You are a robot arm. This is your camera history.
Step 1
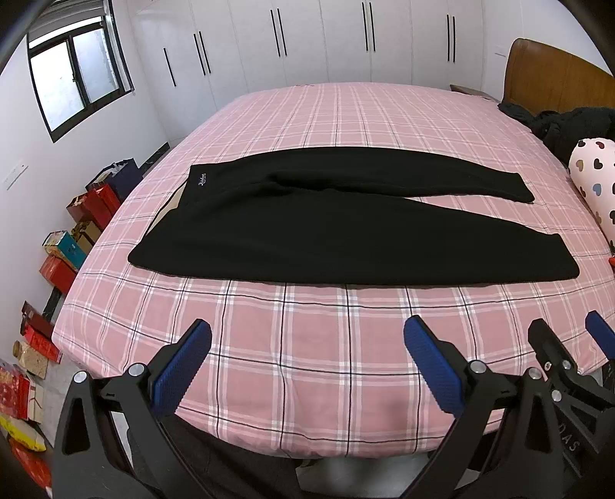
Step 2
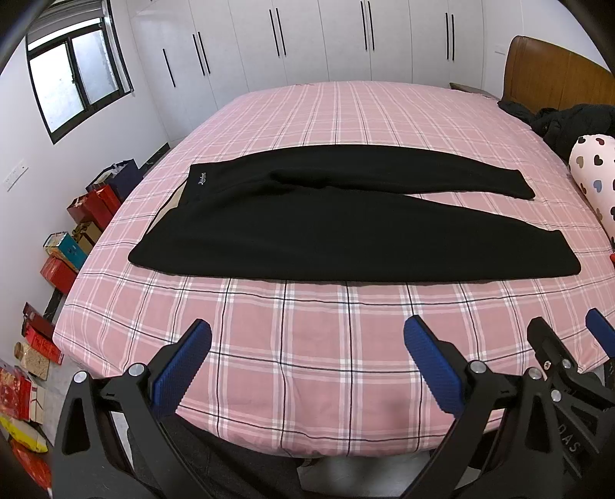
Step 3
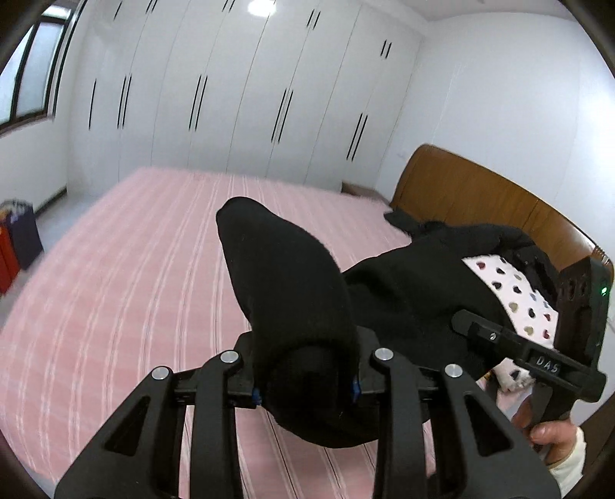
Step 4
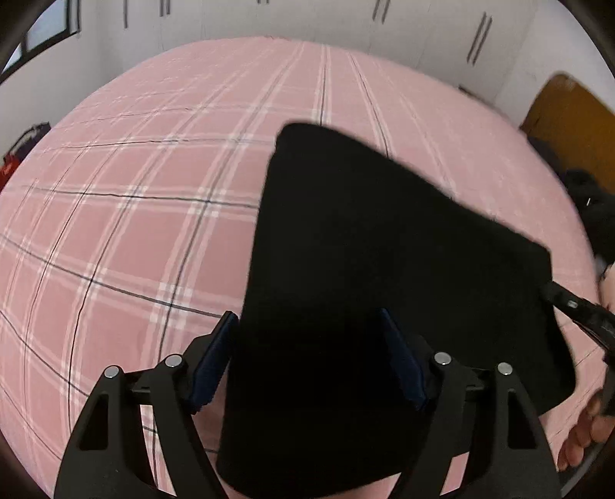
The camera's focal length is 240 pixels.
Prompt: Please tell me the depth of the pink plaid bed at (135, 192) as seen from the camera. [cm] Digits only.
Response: 18

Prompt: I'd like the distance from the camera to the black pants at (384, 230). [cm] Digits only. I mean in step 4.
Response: 18

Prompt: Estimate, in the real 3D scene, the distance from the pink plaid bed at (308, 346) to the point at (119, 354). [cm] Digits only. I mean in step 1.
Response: 29

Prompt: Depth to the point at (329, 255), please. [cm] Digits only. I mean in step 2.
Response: 33

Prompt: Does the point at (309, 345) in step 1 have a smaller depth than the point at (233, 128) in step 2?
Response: Yes

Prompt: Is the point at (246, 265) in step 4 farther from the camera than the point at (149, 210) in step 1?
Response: No

